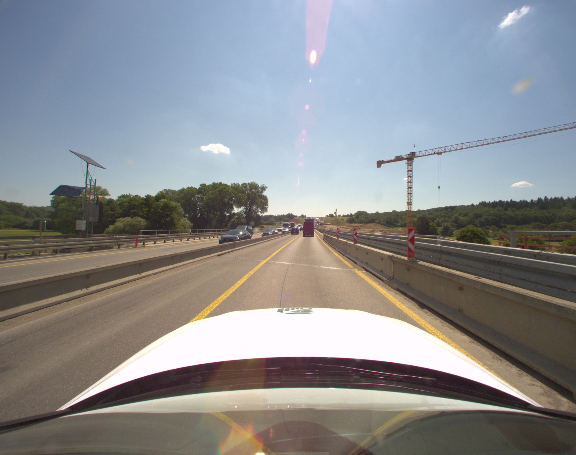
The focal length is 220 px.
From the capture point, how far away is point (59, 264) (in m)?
9.00

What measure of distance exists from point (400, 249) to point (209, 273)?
21.3ft

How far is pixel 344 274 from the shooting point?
7.03 metres

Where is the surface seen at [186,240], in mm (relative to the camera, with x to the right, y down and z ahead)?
(-12692, 1637, 26006)

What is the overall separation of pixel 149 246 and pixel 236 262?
40.7 feet

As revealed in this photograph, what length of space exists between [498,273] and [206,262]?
368 inches

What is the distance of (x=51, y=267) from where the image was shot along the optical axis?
8444 millimetres

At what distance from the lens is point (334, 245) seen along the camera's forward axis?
1662 centimetres

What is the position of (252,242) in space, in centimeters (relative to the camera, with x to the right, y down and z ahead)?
(-347, 143, 1899)

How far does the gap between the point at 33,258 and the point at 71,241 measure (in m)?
2.20

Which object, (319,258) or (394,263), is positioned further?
(319,258)

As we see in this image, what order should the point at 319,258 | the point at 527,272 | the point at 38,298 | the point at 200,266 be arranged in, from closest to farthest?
the point at 527,272 → the point at 38,298 → the point at 200,266 → the point at 319,258

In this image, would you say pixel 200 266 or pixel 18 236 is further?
pixel 18 236

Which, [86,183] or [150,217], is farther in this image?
[150,217]

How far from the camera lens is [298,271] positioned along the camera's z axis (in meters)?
7.48

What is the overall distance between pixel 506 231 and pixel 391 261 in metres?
2.53

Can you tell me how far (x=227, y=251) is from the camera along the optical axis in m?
13.0

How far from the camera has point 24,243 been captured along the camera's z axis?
10386 mm

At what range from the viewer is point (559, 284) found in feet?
8.90

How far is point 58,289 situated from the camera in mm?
4287

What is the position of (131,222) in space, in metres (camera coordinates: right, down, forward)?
(-55.04, -1.40, 73.63)

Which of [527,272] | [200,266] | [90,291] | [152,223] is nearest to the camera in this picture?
[527,272]

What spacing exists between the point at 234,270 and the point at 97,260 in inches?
293
